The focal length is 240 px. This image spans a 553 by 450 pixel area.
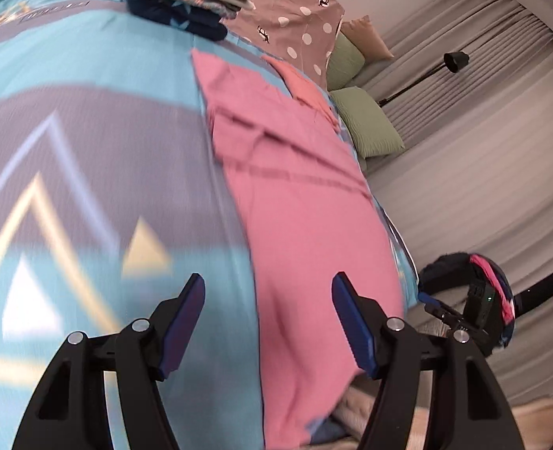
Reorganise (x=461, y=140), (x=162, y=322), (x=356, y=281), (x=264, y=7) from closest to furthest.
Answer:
(x=162, y=322) → (x=356, y=281) → (x=264, y=7) → (x=461, y=140)

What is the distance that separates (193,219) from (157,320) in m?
0.12

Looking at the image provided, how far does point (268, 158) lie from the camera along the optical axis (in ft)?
0.96

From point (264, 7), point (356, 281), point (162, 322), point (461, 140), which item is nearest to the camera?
point (162, 322)

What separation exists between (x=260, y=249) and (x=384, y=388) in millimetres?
169

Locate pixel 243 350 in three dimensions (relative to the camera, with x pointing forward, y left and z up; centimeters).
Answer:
(16.1, 2.3, -9.3)

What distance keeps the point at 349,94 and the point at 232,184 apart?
57.38 inches

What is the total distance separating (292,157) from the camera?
337 millimetres

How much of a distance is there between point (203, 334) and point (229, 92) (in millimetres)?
305

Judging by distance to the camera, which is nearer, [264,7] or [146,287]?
[146,287]

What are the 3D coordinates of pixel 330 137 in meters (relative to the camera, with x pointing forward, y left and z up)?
(0.508, -0.121, 0.193)

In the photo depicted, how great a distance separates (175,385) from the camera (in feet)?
0.38

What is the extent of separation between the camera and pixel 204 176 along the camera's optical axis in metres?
0.21

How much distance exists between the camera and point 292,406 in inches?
6.59

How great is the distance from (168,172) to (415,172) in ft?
4.80

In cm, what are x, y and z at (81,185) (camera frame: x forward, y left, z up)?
(12.7, 13.4, 2.6)

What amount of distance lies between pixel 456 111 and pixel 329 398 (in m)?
1.58

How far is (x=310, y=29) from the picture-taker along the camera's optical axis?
3.300ft

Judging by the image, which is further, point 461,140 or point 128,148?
point 461,140

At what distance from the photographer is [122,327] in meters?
0.11

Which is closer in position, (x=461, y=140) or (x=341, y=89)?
(x=461, y=140)

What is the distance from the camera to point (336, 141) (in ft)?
1.71

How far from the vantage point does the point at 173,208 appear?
0.17m
